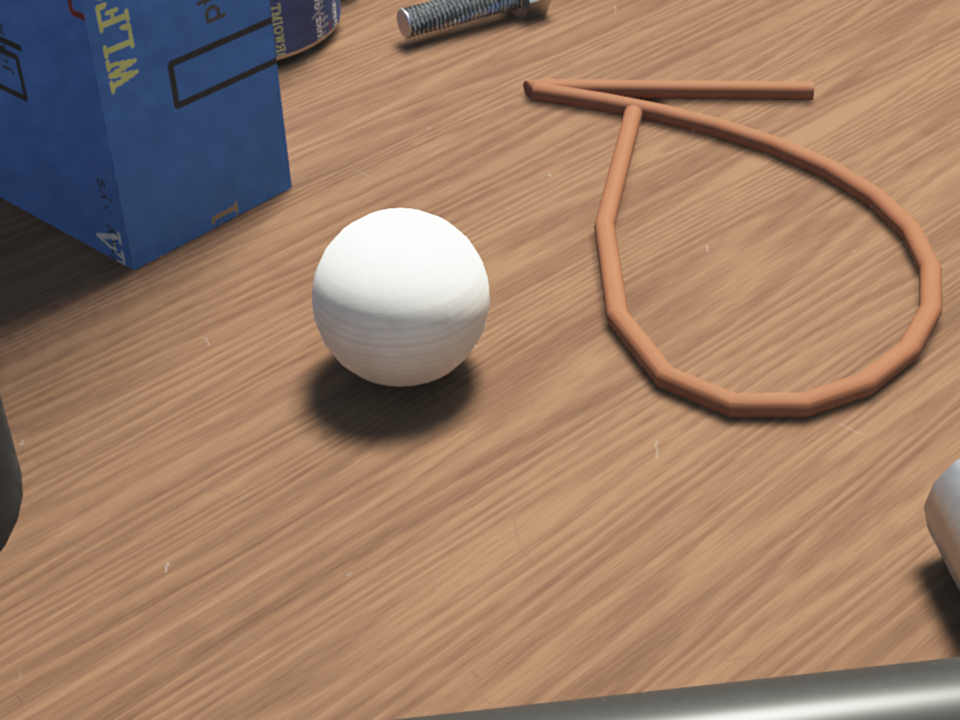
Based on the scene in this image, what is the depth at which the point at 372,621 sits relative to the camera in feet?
0.976

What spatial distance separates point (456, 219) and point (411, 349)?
0.090 metres

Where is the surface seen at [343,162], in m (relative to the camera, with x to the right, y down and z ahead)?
(-0.039, -0.056, 0.445)

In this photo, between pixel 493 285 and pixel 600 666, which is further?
pixel 493 285

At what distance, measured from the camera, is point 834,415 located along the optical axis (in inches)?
13.52

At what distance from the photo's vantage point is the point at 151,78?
15.04 inches

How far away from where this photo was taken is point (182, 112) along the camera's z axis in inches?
15.49

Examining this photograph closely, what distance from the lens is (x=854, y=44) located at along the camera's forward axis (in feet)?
1.629

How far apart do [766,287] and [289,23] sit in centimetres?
18.8

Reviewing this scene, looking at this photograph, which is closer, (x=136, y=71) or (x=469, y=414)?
(x=469, y=414)

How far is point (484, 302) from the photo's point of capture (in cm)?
34.5

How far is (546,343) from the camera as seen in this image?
1.212 ft

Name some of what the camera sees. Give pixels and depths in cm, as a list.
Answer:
- bolt (462, 13): 50.7 cm

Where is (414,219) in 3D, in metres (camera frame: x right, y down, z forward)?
(-0.014, -0.031, 0.341)

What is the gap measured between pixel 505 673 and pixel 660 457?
0.069 m

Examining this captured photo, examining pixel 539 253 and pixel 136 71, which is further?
pixel 539 253

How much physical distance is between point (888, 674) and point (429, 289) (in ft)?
0.427

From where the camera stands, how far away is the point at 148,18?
0.374 metres
